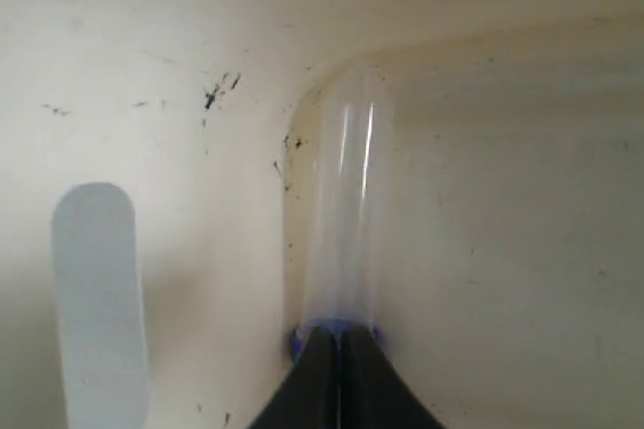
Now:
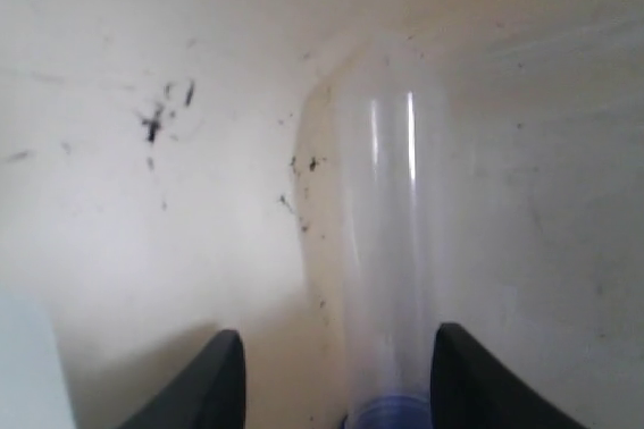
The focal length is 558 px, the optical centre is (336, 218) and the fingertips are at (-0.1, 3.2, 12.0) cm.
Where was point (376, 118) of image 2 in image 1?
[347, 118]
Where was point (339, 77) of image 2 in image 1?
[327, 85]
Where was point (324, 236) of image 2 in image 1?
[298, 197]
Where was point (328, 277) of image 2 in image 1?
[297, 227]
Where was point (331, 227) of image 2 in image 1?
[303, 191]
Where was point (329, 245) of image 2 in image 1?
[301, 204]
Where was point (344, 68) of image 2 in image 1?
[331, 79]
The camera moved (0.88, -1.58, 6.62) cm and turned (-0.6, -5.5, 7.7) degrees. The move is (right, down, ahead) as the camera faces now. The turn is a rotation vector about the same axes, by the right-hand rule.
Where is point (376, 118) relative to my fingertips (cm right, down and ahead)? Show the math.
Same point in image 1: (347, 118)
Lens distortion: small
Corrected for the turn = (347, 118) rotated by (0.6, 5.5, -7.7) degrees = (387, 107)
Disparity in x = 387 - 376 = 11 px
Pixels from centre = 387 - 336 = 51 px
Depth = (focal length * move right - pixels from centre * move ahead) / disparity = (558 * 0.88 - 51 * 6.62) / 11 = (491.04 - 337.62) / 11 = 153.42 / 11 = 13.9 cm
Right of the camera = (x - centre x) * depth / focal length = (376 - 336) * 13.9 / 558 = 1.0 cm
Down from the camera = (y - centre y) * depth / focal length = (118 - 218) * 13.9 / 558 = -2.5 cm
From the fingertips = (right, down, depth) - fingertips = (1.0, -2.5, 13.9) - (-0.1, 3.2, 12.0) = (1.1, -5.7, 1.9) cm
Would the fingertips close on that exact spot? no
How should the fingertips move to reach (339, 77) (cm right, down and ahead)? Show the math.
Same point in image 1: (327, 85)
Lens distortion: small
Corrected for the turn = (327, 85) rotated by (0.6, 5.5, -7.7) degrees = (362, 77)
Disparity in x = 362 - 339 = 23 px
Pixels from centre = 362 - 336 = 26 px
Depth = (focal length * move right - pixels from centre * move ahead) / disparity = (558 * 0.88 - 26 * 6.62) / 23 = (491.04 - 172.12) / 23 = 318.92 / 23 = 13.9 cm
Right of the camera = (x - centre x) * depth / focal length = (339 - 336) * 13.9 / 558 = 0.1 cm
Down from the camera = (y - centre y) * depth / focal length = (77 - 218) * 13.9 / 558 = -3.5 cm
From the fingertips = (right, down, depth) - fingertips = (0.1, -3.5, 13.9) - (-0.1, 3.2, 12.0) = (0.2, -6.7, 1.9) cm
Would the fingertips close on that exact spot? no
